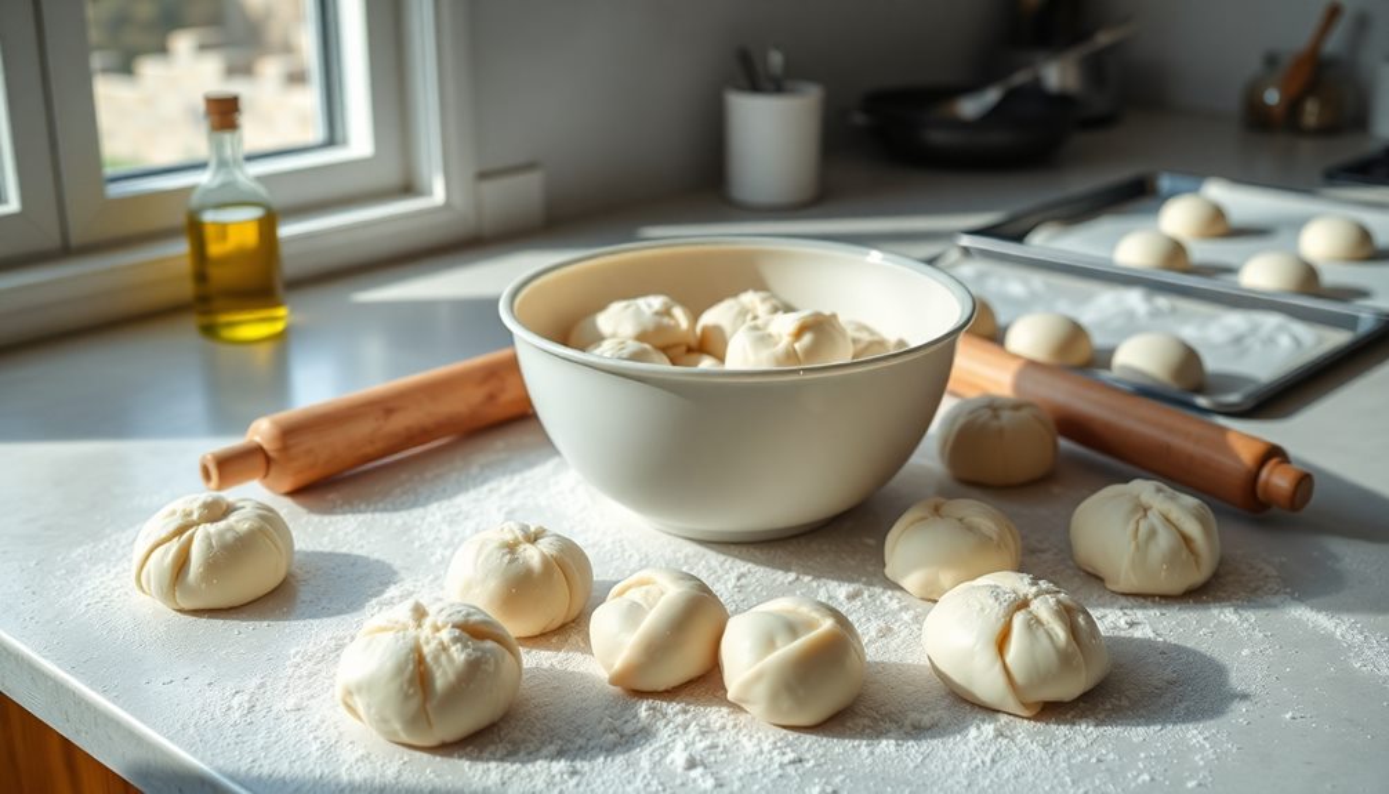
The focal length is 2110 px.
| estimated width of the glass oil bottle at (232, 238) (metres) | 0.07 |
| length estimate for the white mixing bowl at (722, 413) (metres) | 0.25 |
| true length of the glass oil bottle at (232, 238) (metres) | 0.19 |
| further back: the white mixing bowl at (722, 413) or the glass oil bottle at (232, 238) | glass oil bottle |
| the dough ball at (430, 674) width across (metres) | 0.10 |
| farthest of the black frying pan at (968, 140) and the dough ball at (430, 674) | black frying pan |
